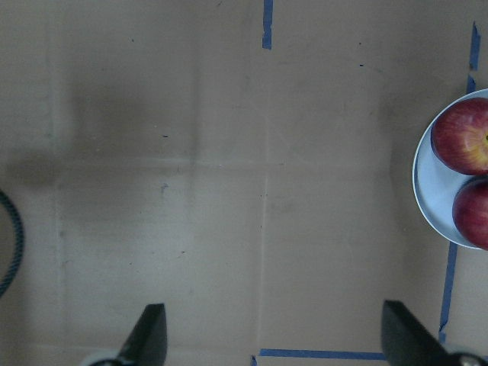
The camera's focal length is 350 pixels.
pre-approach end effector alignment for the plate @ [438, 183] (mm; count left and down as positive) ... (-210, -32)
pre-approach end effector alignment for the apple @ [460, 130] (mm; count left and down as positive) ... (-197, -91)
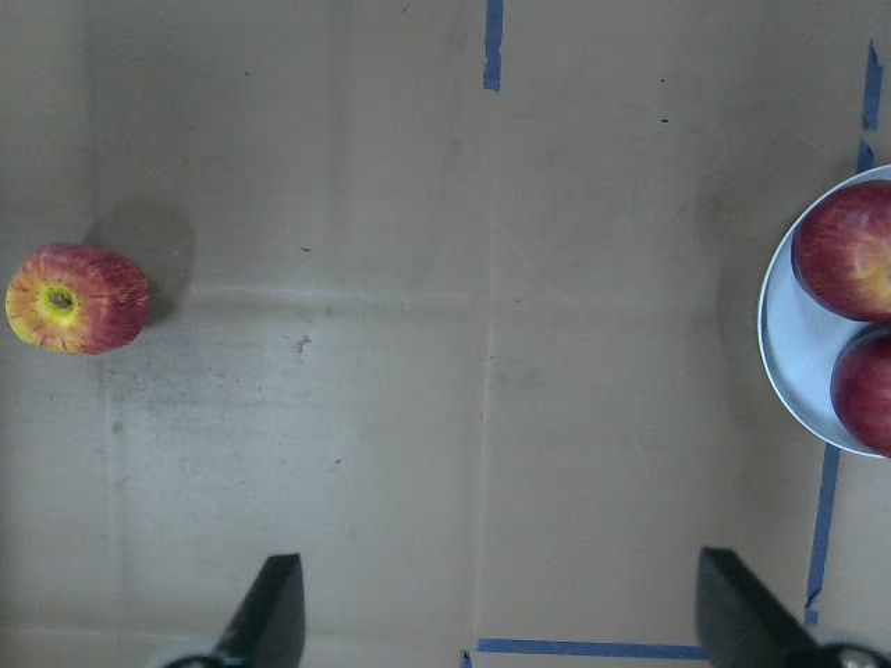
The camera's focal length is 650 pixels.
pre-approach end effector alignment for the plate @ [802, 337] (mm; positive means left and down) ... (-212, -31)
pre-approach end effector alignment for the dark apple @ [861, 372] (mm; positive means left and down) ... (-231, -13)
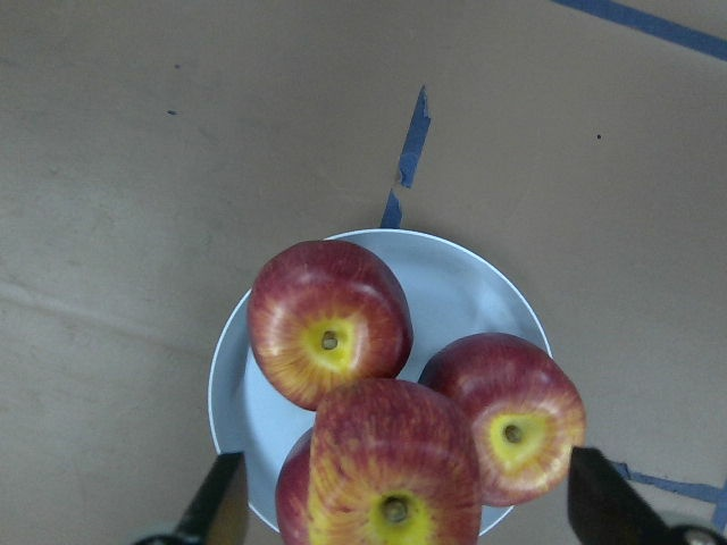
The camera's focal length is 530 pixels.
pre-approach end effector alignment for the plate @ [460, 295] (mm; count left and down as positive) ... (-38, -33)
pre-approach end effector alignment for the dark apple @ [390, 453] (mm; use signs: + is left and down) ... (4, -1)
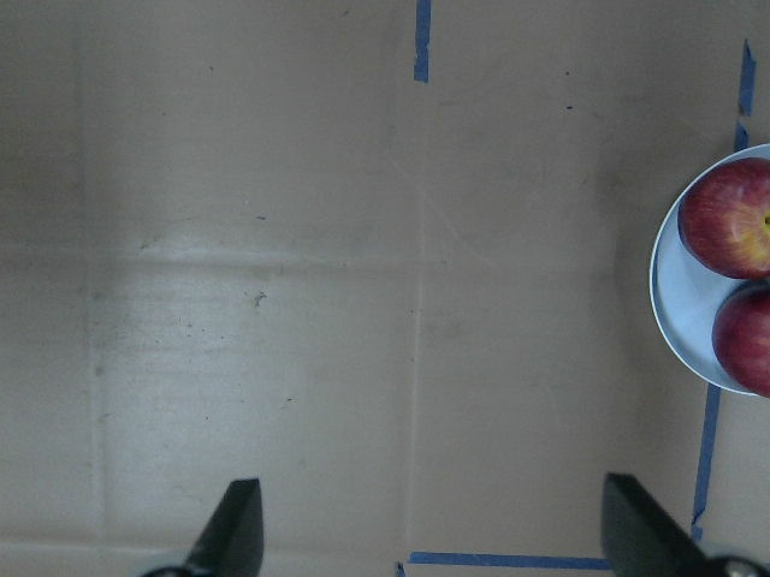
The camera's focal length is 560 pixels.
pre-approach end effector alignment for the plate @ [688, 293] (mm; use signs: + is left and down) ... (-210, -28)
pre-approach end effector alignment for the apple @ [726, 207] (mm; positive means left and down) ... (-198, -90)
